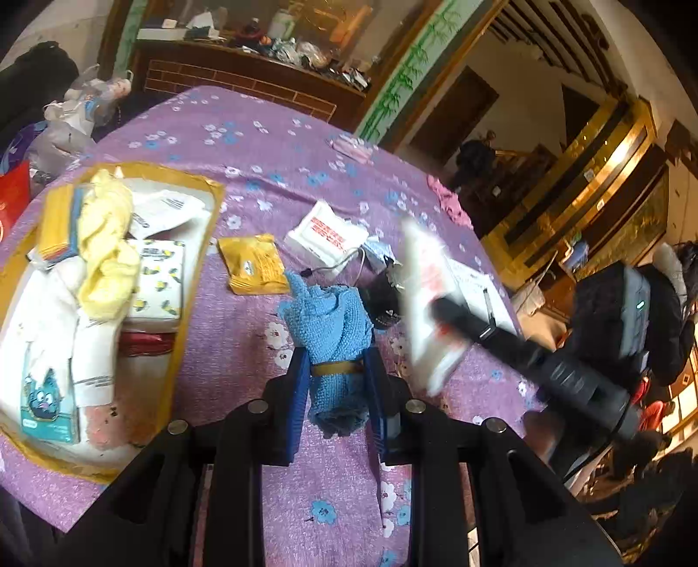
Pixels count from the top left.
depth gap the spot at pixel column 230, row 213 vs the spot at pixel column 340, row 490	12.8cm
distance camera to the spot at pixel column 144, row 153	28.2cm
distance from camera to the spot at pixel column 429, row 88	101.3cm
